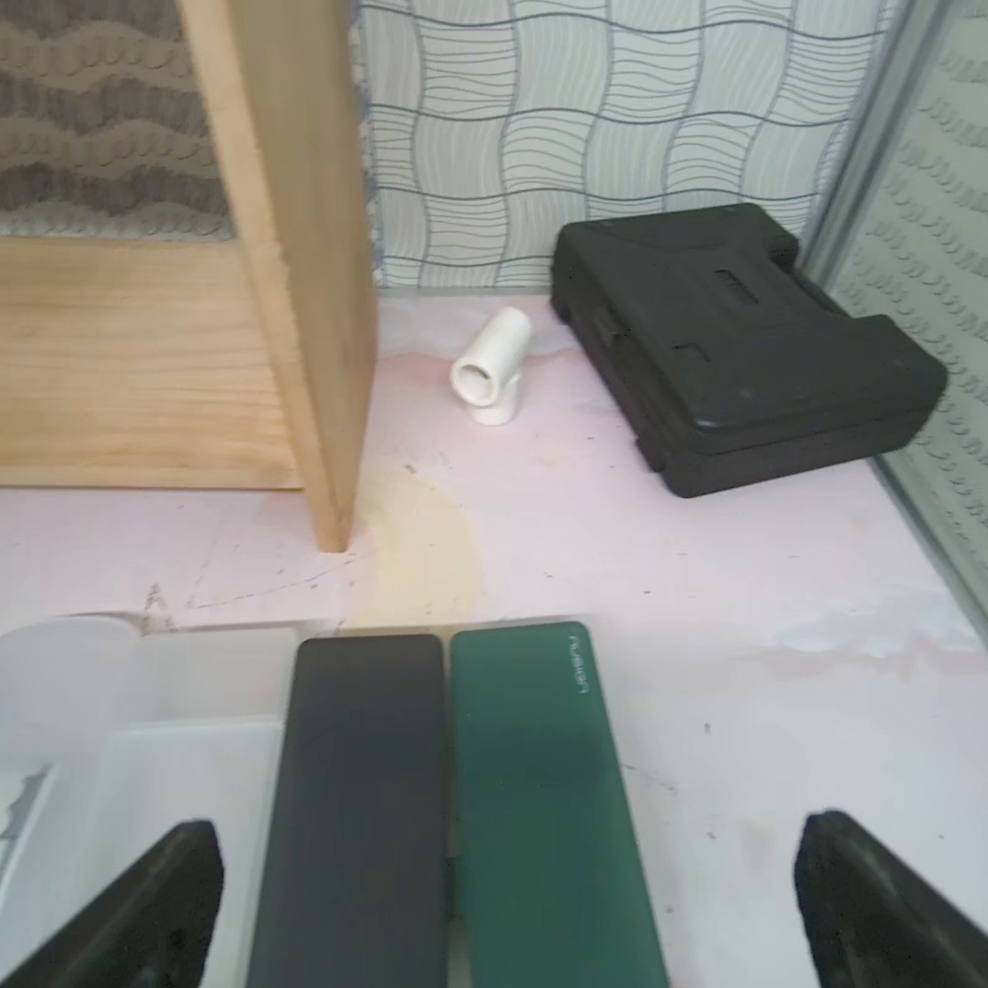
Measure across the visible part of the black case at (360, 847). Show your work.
Real span ~ 6.8 cm
Edge pixels: (267, 846), (449, 849)
Span in pixels = sqrt((449 - 267)**2 + (849 - 846)**2) = 182 px
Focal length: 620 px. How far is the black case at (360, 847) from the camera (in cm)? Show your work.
Distance from the camera = focal length * real span / span in pixels = 620 * 6.8 / 182 = 23.2 cm
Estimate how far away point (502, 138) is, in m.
0.483
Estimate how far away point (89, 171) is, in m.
0.467
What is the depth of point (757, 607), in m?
0.345
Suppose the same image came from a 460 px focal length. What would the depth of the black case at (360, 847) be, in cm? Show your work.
Distance from the camera = focal length * real span / span in pixels = 460 * 6.8 / 182 = 17.2 cm
